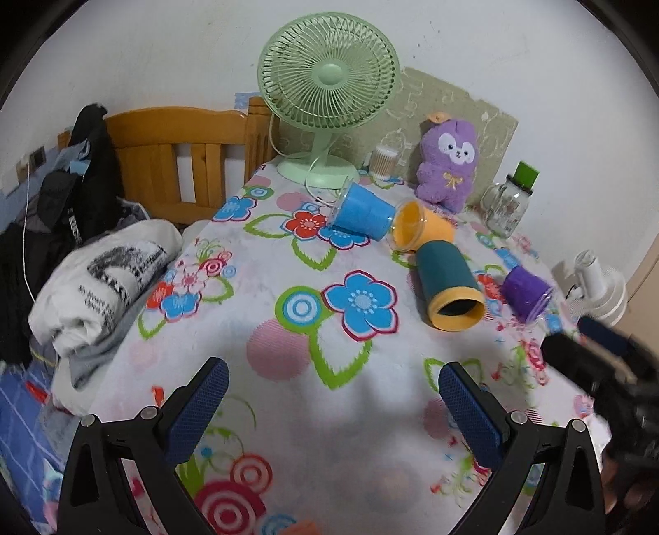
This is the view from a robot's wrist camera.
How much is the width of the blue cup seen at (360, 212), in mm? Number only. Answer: 81
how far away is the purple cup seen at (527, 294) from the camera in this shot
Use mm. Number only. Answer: 282
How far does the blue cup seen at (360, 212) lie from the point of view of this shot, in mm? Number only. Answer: 321
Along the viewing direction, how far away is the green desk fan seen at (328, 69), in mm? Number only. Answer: 259
